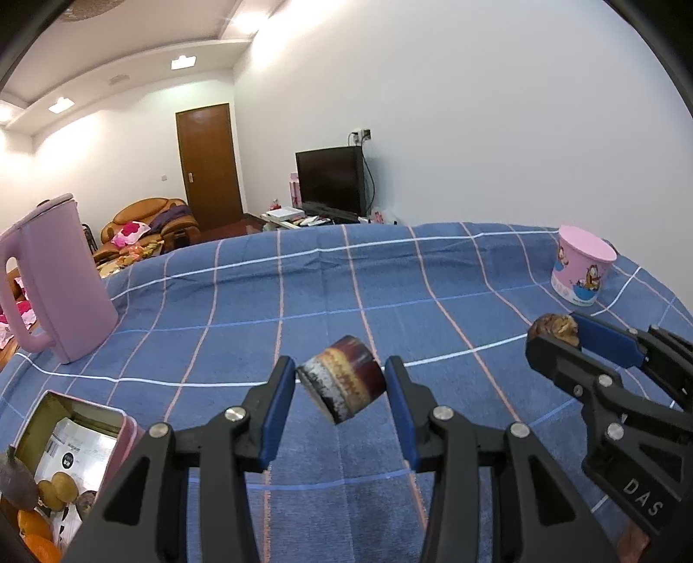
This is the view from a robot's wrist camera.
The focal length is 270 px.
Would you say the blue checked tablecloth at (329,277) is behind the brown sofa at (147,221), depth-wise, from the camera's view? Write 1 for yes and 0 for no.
0
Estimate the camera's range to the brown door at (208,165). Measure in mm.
3401 millimeters
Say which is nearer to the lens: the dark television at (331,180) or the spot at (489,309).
the spot at (489,309)
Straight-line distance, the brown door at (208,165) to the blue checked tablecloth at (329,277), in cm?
420.0 centimeters
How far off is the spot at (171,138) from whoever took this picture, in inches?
112.0 inches
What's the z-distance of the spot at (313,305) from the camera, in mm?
301 millimeters
